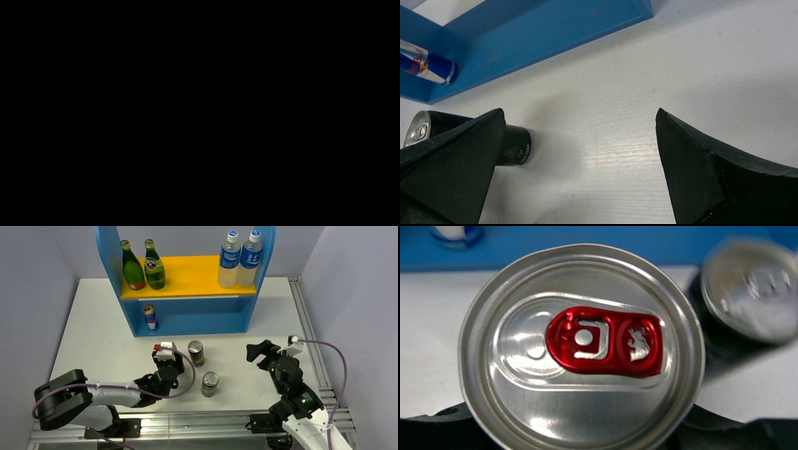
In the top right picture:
side-to-side offset of the can near (x=411, y=59) from fingertips
Roughly 311 millimeters left.
Estimate the straight-line distance from the gripper tips to the dark cans near (x=513, y=143).
Roughly 226 millimeters.
Tool tip moves 100 millimeters along its heading. Still short of the can near (x=411, y=59) afterwards?
Yes
